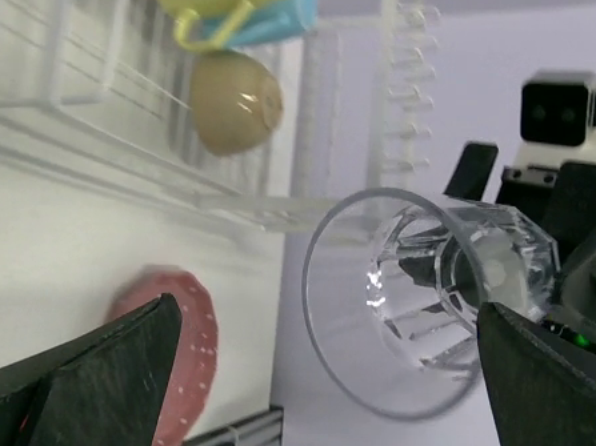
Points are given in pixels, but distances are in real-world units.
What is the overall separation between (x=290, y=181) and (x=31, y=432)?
834 millimetres

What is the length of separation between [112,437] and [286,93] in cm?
81.5

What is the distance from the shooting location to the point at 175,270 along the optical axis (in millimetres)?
576

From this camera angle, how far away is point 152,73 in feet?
1.82

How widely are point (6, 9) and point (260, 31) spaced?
0.22 metres

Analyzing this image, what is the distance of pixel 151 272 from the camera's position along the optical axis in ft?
1.84

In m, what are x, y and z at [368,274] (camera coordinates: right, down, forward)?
(0.030, 0.022, 0.216)

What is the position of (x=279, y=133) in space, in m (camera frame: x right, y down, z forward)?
(-0.028, -0.144, 0.861)

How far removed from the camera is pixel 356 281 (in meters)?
0.21

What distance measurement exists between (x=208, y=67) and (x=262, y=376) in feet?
1.61

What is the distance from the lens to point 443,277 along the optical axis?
201mm

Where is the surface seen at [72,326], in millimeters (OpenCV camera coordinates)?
(-194, 90, 465)

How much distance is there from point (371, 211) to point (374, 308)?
4.6 cm

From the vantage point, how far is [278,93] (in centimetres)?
59.6

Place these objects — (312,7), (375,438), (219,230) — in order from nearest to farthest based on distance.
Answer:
(312,7) < (219,230) < (375,438)

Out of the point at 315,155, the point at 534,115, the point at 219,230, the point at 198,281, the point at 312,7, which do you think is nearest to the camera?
the point at 534,115

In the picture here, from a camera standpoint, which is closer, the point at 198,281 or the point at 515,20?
the point at 198,281

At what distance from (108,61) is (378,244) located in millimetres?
387

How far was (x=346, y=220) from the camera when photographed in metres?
0.20

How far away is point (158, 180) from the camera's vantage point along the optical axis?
568mm

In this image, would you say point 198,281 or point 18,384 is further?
point 198,281

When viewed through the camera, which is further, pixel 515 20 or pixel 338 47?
pixel 338 47

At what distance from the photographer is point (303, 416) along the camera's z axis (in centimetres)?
89.1
